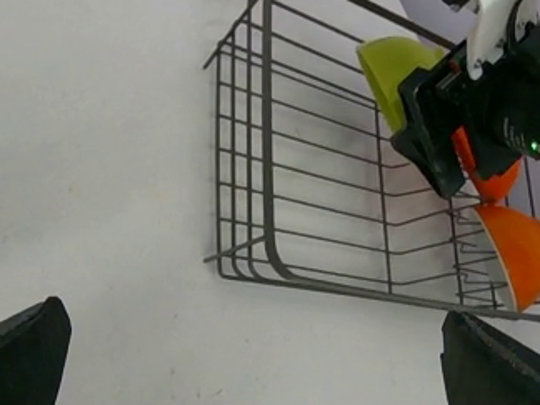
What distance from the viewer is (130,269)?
1.573 feet

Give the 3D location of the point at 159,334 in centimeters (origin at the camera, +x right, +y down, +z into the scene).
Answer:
(-8.2, 9.7, 47.7)

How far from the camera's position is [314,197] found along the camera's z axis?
2.019ft

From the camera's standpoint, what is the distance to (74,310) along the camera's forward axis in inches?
17.47

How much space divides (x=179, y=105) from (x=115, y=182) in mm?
96

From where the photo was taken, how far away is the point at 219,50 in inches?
22.70

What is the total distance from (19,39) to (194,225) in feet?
0.616

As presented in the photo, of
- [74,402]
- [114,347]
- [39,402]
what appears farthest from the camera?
[114,347]

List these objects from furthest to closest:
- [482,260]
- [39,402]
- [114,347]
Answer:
[482,260]
[114,347]
[39,402]

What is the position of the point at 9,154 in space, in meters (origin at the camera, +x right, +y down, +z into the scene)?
(-0.178, -0.032, 0.449)

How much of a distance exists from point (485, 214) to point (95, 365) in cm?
40.0

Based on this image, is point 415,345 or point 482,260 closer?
point 415,345

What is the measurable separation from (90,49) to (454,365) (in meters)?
0.446

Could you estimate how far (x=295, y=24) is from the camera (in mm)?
668

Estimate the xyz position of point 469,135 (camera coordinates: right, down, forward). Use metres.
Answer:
(0.128, -0.042, 0.419)

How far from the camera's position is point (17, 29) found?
1.579ft

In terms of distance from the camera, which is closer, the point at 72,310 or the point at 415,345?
the point at 72,310

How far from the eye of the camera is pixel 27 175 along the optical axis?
0.453 meters

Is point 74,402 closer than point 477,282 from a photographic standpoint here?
Yes

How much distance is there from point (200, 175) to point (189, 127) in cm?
4.2

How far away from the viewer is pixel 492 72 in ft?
1.313

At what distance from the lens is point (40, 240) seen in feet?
1.459

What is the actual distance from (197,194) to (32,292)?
158 millimetres
